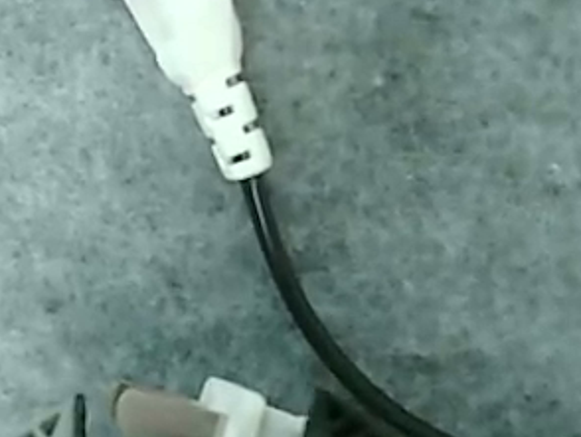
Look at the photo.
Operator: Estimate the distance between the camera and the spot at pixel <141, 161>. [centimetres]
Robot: ~12.6 centimeters.
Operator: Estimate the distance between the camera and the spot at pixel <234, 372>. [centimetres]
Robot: ~13.1 centimeters.
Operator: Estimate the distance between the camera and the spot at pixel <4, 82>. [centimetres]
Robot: ~12.1 centimeters.
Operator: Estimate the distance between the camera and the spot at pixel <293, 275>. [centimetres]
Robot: ~12.9 centimeters.
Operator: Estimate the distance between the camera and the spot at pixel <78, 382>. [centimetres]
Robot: ~12.7 centimeters.
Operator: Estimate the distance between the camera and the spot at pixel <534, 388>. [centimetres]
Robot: ~14.0 centimeters.
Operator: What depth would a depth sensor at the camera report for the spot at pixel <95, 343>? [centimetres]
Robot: ~12.7 centimeters.
